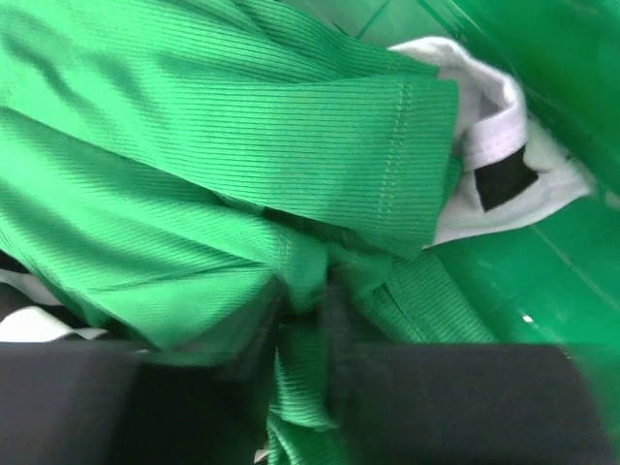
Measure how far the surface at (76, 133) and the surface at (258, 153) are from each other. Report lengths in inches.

approx. 2.7 in

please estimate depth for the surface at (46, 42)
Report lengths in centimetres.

approx. 12.5 cm

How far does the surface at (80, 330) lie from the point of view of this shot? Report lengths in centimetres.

approx. 15.4 cm

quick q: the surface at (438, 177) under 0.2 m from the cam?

yes

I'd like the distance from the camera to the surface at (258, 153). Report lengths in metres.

approx. 0.111 m

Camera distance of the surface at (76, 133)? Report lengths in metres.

approx. 0.130 m

